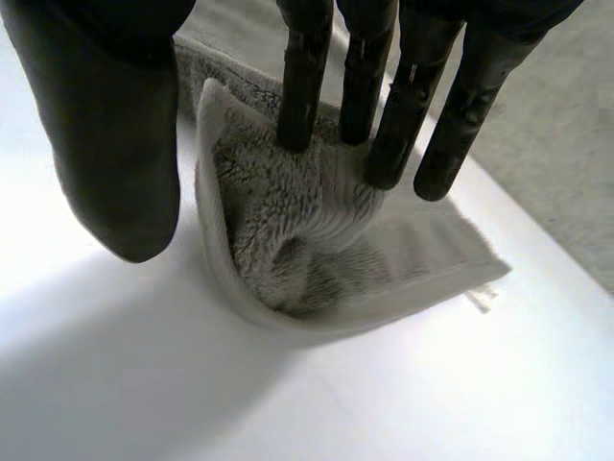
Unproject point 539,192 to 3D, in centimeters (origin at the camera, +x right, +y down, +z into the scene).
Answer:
(36.6, -5.4, 58.2)

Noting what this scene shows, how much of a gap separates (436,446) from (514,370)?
0.121m

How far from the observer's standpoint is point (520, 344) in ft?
0.984

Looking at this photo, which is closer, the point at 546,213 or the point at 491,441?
the point at 491,441

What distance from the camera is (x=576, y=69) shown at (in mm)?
517

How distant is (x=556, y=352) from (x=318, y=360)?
260 mm

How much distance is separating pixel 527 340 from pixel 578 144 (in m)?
0.376

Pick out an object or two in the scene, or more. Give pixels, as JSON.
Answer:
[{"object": "rumpled towel", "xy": [307, 260]}]

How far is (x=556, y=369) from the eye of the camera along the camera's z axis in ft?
1.007

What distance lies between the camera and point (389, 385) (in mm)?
200

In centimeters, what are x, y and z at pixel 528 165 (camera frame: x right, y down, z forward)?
(34.7, -9.5, 58.0)

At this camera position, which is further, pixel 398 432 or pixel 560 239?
pixel 560 239

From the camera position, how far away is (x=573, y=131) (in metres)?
0.537

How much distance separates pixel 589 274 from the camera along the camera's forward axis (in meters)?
0.569

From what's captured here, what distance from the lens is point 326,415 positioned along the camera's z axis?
0.169m

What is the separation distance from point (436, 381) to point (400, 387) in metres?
0.031

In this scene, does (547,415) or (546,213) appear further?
(546,213)

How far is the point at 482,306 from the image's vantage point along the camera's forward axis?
30.3cm
